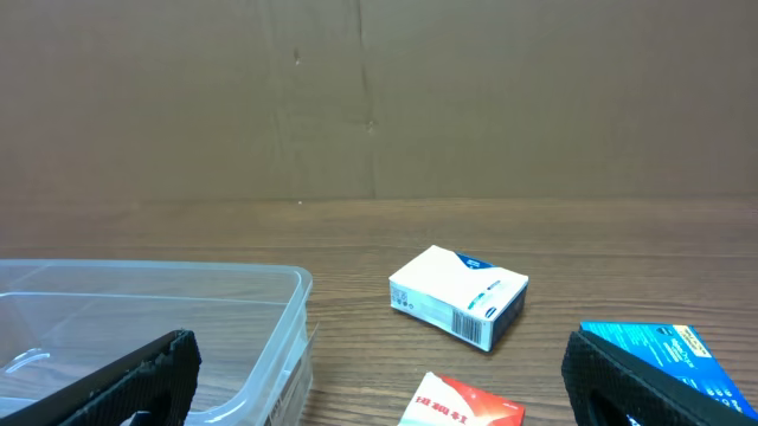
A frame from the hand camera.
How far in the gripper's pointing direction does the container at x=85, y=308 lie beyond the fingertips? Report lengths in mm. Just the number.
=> 208
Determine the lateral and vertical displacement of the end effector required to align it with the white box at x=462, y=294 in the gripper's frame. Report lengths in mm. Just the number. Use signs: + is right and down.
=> [76, 138]
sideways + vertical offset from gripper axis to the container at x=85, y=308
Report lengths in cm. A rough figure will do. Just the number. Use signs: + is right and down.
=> [-27, 16]
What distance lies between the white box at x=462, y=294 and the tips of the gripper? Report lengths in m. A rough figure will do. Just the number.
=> 0.26
